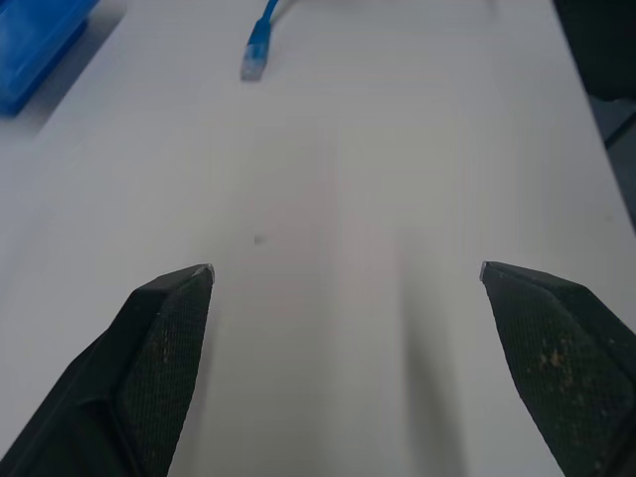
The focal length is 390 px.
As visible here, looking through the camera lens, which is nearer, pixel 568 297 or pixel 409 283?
pixel 568 297

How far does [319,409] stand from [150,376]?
0.234ft

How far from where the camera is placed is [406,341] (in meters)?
0.138

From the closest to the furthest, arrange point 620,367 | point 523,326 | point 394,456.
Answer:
point 620,367 → point 523,326 → point 394,456

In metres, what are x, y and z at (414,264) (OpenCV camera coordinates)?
(0.038, 0.010, 0.154)

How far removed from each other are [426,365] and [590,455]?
0.070 m

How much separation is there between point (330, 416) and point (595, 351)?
0.269 ft

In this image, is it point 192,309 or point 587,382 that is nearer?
point 587,382

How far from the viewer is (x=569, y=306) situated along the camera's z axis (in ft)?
0.230

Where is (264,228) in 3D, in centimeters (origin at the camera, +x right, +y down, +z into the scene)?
(-2.2, -0.5, 16.0)

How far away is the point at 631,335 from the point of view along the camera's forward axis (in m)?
0.065

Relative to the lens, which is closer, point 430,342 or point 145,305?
point 145,305

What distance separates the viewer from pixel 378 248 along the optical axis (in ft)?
0.517

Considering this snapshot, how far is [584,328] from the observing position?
0.214ft

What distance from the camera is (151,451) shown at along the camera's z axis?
0.066m

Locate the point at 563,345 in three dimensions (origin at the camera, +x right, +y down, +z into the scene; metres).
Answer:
(0.044, 0.019, 0.069)

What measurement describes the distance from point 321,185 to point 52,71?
167 mm

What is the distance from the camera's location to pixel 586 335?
0.210ft

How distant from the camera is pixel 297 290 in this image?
0.479ft

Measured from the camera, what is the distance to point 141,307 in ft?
0.237

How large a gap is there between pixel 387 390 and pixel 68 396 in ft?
0.316

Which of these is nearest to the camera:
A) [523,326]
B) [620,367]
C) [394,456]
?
[620,367]
